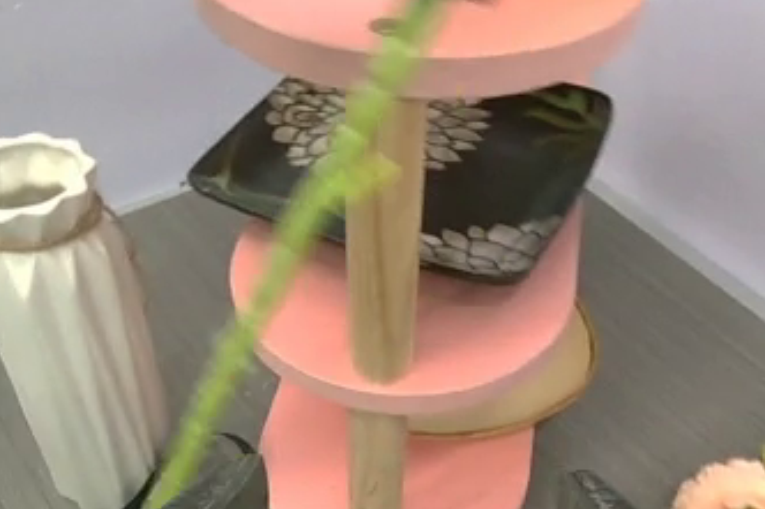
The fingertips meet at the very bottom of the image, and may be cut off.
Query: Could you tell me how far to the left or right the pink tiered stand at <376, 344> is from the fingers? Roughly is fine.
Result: Left 0.02 m
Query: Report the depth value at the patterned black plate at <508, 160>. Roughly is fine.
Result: About 0.51 m
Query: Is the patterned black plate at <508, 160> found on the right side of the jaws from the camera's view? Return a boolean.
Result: True
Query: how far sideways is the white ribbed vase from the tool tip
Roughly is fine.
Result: Left 0.18 m
